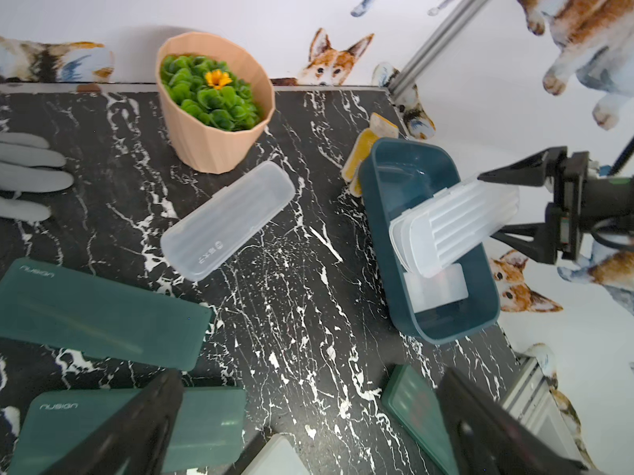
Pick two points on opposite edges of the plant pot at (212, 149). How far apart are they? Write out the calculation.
True size ≈ 13.8 cm
Edge pixels: (163, 112), (273, 87)
Apparent size = sqrt((273 - 163)^2 + (112 - 87)^2) = 113 px
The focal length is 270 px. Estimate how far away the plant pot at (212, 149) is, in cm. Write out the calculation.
Distance from the camera = focal length * true size / apparent size = 270 * 13.8 / 113 = 33.0 cm
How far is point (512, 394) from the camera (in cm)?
55.3
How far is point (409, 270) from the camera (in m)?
0.341
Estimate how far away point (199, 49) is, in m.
0.331
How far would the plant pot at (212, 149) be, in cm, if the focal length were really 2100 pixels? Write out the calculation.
Distance from the camera = focal length * true size / apparent size = 2100 * 13.8 / 113 = 256.5 cm
